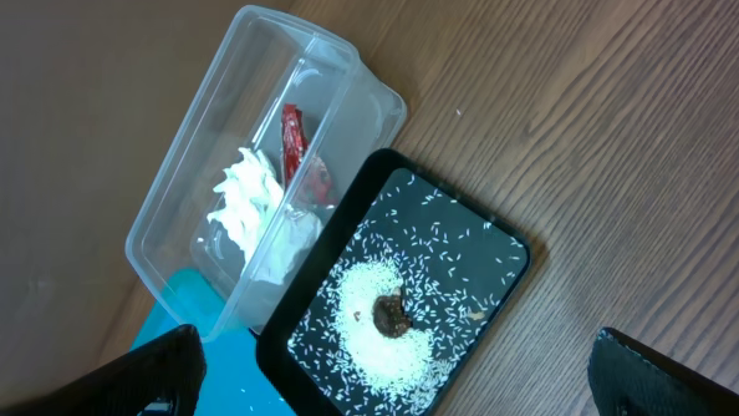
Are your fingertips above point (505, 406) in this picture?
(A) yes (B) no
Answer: (A)
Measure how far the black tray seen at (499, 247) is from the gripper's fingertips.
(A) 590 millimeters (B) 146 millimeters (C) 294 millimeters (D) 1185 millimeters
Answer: (C)
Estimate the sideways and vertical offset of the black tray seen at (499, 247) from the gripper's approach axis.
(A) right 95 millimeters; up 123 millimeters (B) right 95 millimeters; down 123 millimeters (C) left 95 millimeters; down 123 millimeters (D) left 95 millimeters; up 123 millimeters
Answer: (B)
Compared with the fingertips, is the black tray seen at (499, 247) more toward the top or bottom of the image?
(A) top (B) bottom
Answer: (A)
